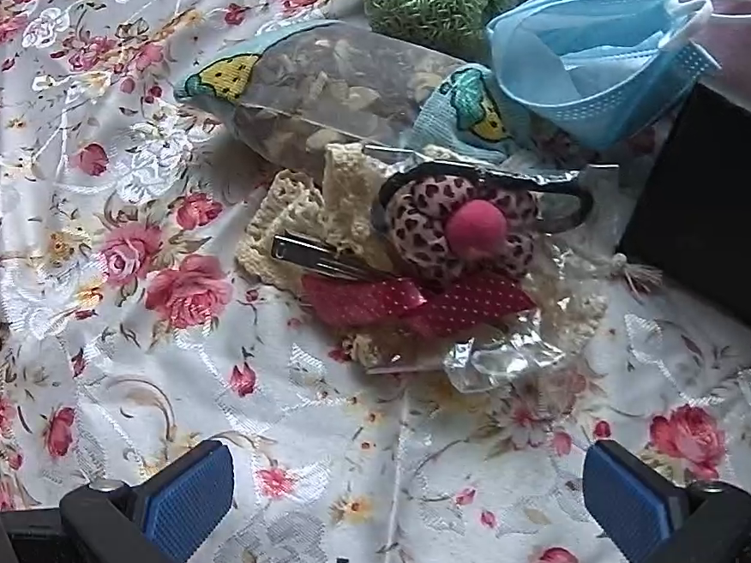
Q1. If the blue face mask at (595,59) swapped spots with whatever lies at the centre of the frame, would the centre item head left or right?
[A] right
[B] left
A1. A

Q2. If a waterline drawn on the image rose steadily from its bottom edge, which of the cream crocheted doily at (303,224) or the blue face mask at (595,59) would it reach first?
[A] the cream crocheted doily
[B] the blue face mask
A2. A

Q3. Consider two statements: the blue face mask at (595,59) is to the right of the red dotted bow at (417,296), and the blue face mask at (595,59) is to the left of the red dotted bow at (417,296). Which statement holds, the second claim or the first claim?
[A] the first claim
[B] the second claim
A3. A

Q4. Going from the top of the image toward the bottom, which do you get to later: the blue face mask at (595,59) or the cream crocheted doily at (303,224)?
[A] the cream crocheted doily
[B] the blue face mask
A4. A

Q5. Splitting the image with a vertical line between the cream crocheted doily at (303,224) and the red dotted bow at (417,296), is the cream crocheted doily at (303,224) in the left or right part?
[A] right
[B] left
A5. B

